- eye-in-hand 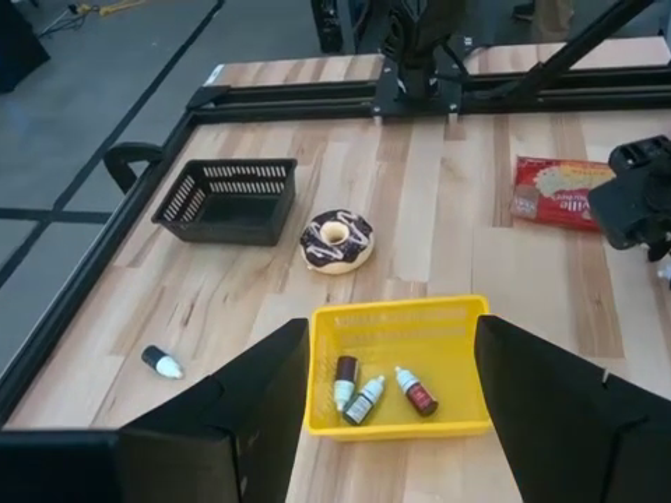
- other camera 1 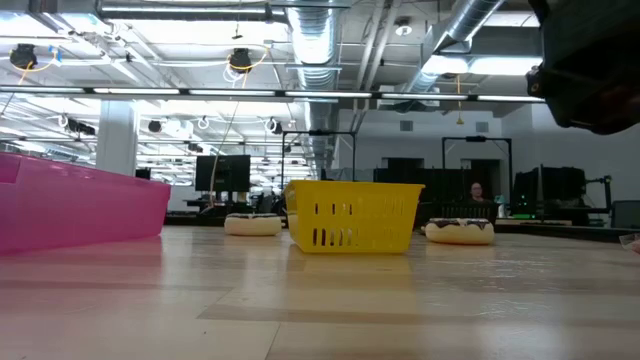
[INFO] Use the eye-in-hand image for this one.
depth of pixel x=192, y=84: 2.84m.
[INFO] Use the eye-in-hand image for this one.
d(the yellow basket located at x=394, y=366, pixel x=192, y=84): 2.83m.
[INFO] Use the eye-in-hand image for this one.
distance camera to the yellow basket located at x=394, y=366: 0.42m.
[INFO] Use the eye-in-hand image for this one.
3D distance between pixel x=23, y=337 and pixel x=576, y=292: 1.95m.
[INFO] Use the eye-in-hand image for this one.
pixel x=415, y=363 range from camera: 0.42m.
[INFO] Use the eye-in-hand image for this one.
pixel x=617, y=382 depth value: 0.07m.
